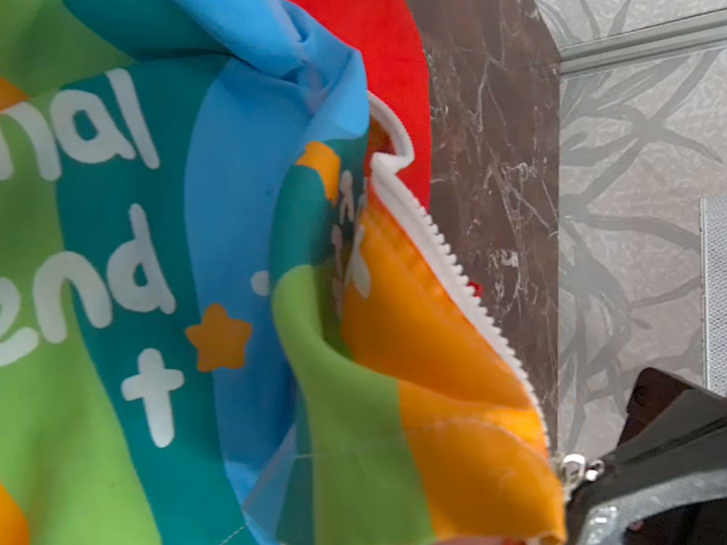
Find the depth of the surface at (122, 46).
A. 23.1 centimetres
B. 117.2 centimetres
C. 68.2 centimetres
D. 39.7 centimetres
A

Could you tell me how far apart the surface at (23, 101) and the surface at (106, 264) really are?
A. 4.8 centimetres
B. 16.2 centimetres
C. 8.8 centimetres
A

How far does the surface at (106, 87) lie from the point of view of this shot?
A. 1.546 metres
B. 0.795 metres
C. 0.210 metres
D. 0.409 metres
C

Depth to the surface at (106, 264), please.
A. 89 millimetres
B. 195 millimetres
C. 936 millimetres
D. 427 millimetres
B

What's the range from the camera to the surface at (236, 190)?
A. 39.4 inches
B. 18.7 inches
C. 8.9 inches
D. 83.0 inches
C

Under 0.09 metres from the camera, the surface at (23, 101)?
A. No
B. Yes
A

